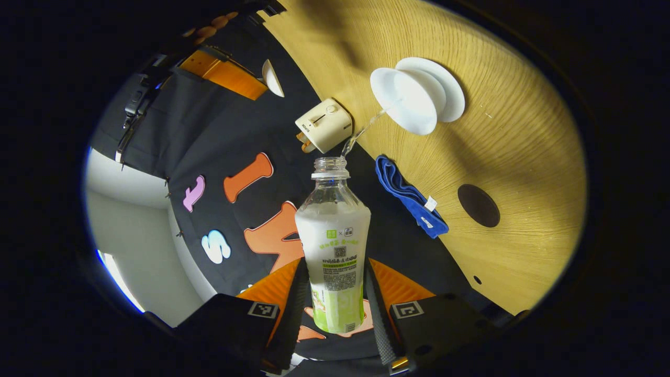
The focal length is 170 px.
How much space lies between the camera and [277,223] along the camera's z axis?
22.50 inches

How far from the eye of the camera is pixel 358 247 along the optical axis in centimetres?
10.7

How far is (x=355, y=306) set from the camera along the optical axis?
0.111 meters

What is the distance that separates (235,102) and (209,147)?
1.101 feet

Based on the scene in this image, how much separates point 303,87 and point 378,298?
2.805 ft

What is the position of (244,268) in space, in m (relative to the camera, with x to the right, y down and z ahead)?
(-0.412, 0.402, 0.595)

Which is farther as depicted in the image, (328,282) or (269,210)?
(269,210)

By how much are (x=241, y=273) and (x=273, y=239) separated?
12.58 inches

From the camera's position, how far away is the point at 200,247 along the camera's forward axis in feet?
2.284

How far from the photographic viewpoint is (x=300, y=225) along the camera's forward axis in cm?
10.8

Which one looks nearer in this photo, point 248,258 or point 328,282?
point 328,282

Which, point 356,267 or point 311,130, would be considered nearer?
point 356,267

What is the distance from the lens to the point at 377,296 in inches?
3.18

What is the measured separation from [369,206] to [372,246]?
0.154m

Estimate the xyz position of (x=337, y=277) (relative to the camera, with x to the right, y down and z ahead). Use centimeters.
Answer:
(0.2, 7.1, 10.4)

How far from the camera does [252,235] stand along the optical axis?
0.585 metres

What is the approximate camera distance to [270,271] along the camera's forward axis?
1.823 ft
